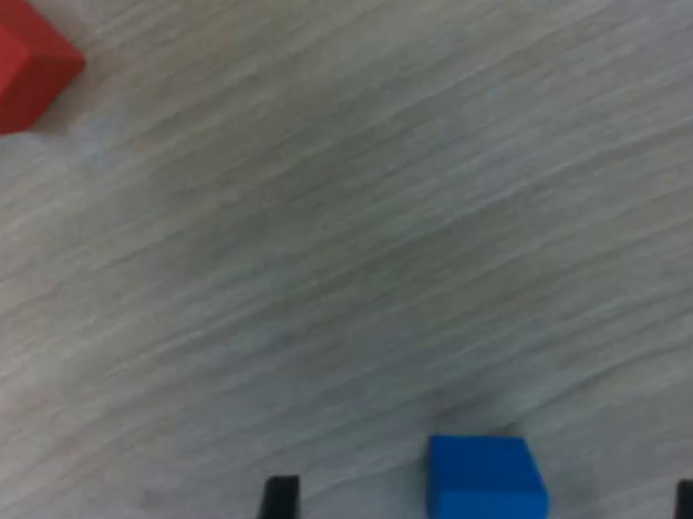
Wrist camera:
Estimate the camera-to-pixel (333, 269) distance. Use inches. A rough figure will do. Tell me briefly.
I'd say 7 inches.
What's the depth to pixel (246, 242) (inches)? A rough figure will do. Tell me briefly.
That's 7 inches.
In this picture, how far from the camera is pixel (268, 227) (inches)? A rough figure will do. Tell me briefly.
Pixel (268, 227) sits about 7 inches away.
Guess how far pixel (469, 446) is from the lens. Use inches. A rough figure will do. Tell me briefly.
About 7 inches.
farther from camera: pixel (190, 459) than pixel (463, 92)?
Yes.
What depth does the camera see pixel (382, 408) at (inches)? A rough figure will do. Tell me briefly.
The depth is 7 inches.
